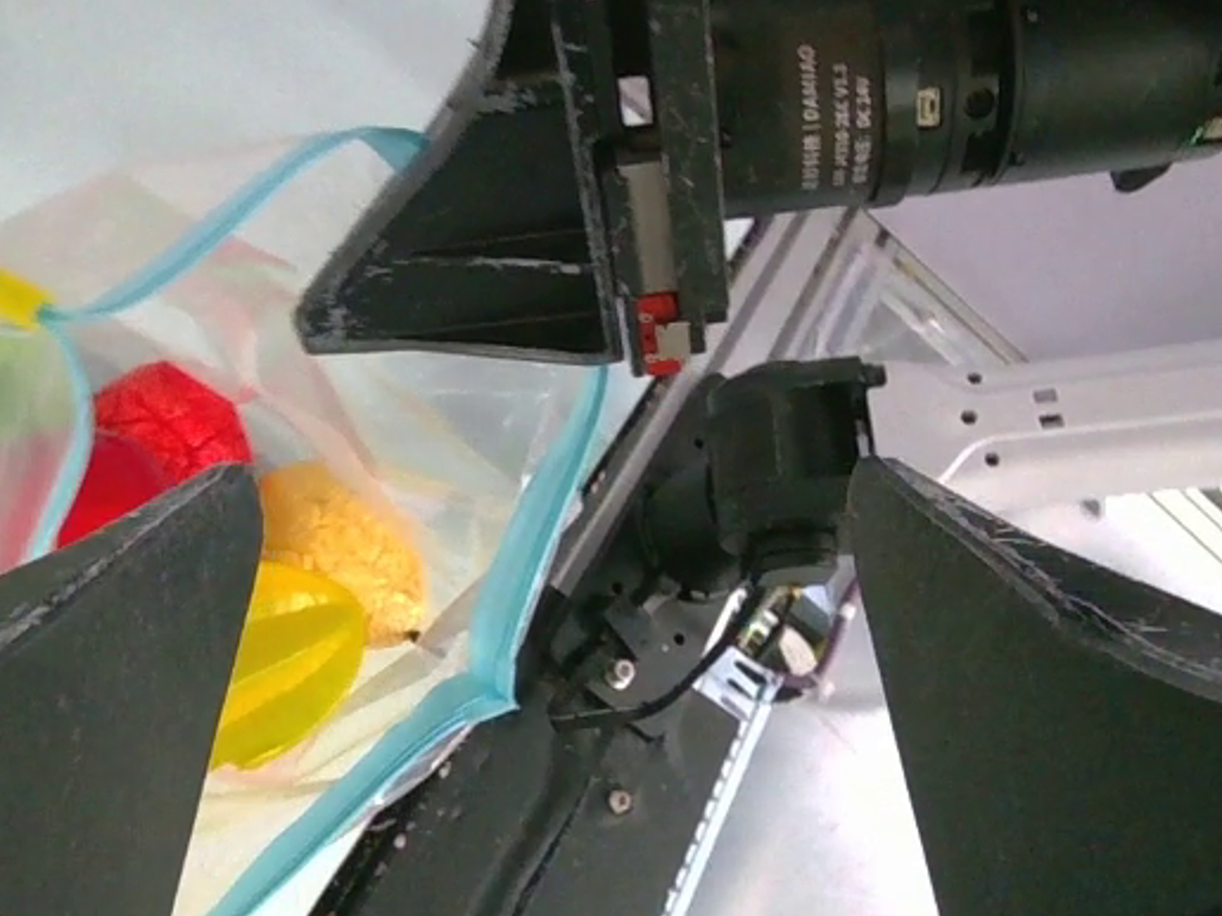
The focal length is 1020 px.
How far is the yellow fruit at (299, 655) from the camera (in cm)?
30.0
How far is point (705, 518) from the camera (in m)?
0.46
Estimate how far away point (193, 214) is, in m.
0.48
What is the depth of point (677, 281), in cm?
20.4
